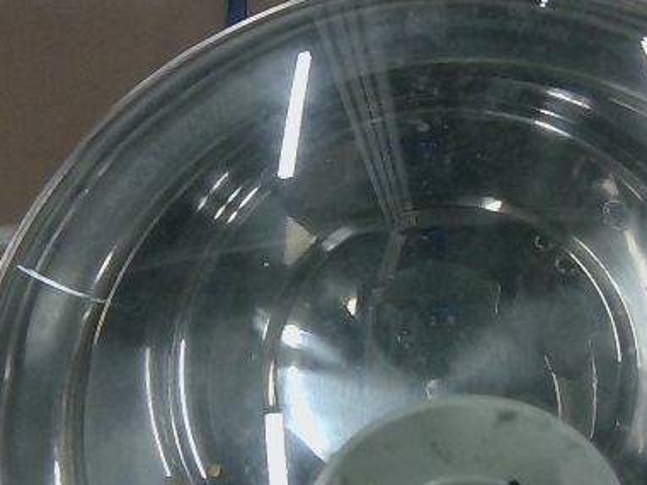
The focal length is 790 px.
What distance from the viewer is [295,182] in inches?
8.46

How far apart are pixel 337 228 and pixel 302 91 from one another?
4.3cm

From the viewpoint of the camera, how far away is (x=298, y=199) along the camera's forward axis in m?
0.218

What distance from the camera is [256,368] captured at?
22.9cm

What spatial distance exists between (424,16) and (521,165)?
0.175 ft

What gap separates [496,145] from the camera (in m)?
0.213

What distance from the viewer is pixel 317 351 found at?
0.228m

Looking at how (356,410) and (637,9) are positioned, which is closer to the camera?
(637,9)

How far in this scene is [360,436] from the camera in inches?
6.28

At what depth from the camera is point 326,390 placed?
0.229 meters

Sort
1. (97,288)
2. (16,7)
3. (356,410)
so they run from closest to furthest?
(97,288) → (356,410) → (16,7)

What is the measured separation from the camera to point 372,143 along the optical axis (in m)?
0.211

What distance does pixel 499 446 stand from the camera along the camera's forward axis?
0.151m

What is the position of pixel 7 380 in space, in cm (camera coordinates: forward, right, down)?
(20.0, -7.6, 3.3)

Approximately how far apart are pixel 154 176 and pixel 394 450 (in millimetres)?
91

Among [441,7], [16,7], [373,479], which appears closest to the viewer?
[373,479]

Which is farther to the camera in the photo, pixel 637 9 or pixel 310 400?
pixel 310 400

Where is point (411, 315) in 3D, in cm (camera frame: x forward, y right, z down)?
(22.7, 2.5, 2.1)

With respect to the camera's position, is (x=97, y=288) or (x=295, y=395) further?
(x=295, y=395)

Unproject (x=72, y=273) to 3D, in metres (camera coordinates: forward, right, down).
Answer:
(0.201, -0.061, 0.008)

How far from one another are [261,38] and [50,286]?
7.8 centimetres

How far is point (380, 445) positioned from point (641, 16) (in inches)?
4.32
